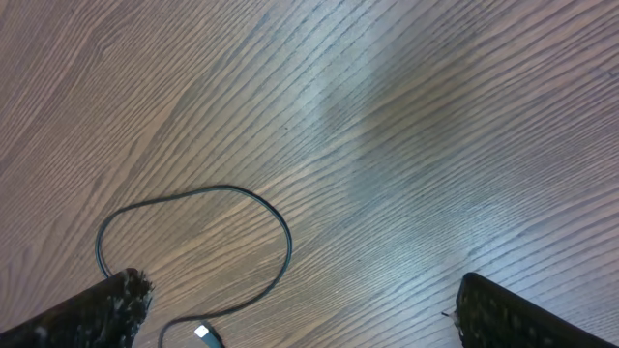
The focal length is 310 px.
Query: I need to know which of point (609, 180) and point (547, 284) is farther from the camera.
Result: Point (547, 284).
Query: Which is the closer of the two, point (225, 179) or point (487, 147)?
Result: Point (487, 147).
Query: Can you tell if point (112, 27) is more than 20 centimeters away from the camera? (yes/no)
Result: Yes.
Query: Depth of point (320, 116) from the viewer? Answer in centimeters.
Result: 28.5 centimeters.
Query: What's the 3D distance point (320, 116) to point (112, 27)? Answer in centimeters.
Result: 21.8 centimeters.
Query: distance camera point (536, 158)
Answer in centimeters.
Result: 25.9 centimeters.
Query: How far is point (536, 158) to point (225, 179)? Answer in centimeters.
Result: 28.3 centimeters.
